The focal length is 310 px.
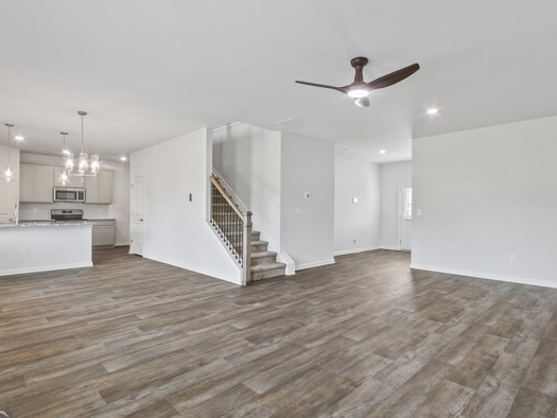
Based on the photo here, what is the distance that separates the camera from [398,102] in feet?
14.0

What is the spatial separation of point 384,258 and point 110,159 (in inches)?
343

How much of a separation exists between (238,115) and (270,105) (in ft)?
2.39

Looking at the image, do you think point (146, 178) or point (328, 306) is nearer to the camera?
point (328, 306)

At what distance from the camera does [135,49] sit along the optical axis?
2979 mm

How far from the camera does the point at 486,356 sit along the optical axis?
8.66ft

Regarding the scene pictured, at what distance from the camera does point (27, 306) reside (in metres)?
3.95

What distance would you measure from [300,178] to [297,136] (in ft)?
2.86

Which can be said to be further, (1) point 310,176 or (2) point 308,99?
(1) point 310,176

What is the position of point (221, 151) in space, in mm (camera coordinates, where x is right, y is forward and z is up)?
(-1385, 7443, 1410)

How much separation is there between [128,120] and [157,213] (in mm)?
2530

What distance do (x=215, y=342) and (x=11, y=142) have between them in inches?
302

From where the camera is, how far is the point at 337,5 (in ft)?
7.47

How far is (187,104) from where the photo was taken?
179 inches

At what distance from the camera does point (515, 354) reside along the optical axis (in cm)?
268

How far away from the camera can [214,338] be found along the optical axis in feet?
9.83

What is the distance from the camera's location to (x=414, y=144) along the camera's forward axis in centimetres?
648

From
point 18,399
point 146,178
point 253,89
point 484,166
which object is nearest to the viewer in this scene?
point 18,399

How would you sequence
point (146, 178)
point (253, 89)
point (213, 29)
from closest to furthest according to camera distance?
1. point (213, 29)
2. point (253, 89)
3. point (146, 178)

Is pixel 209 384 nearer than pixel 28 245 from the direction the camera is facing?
Yes

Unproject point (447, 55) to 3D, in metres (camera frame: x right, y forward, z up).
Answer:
(1.66, 2.96, 1.51)

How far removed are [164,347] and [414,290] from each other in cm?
373

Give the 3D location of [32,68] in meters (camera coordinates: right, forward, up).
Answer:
(-2.72, 3.42, 1.56)
